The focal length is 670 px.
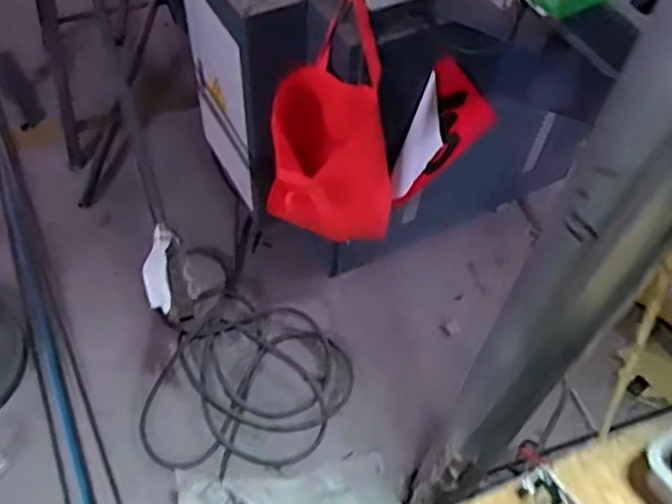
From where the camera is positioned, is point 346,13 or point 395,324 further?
point 395,324

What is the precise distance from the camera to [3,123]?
2.213 m

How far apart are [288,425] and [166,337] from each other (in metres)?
0.414

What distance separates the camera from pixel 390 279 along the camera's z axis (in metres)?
1.923

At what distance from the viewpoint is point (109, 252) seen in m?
1.997

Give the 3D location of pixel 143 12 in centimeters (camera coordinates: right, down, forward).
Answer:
(-66.9, -83.1, 232.6)

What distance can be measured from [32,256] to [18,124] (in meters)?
0.512

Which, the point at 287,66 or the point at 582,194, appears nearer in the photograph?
the point at 582,194

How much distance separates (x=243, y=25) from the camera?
1213 millimetres

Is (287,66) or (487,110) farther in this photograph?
(487,110)

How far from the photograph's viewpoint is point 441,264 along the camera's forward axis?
1930mm

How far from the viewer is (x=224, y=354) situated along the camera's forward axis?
5.861 ft

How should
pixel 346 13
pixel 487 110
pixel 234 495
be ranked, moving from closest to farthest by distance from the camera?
pixel 346 13
pixel 234 495
pixel 487 110

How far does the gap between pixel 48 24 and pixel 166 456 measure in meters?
1.397

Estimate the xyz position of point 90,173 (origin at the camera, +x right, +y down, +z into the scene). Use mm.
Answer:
(-788, -250, 2144)

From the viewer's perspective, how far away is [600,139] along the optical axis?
0.588 metres

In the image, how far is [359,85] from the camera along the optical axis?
4.002 feet

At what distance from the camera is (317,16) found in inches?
50.35

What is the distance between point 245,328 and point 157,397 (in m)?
0.291

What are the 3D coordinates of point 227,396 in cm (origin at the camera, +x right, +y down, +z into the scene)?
(-27.9, 37.3, 171.7)

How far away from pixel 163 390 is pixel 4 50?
1.377 metres

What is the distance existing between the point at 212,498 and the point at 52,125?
1.508 m

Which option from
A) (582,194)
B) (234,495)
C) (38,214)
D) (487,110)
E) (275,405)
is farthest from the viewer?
(38,214)
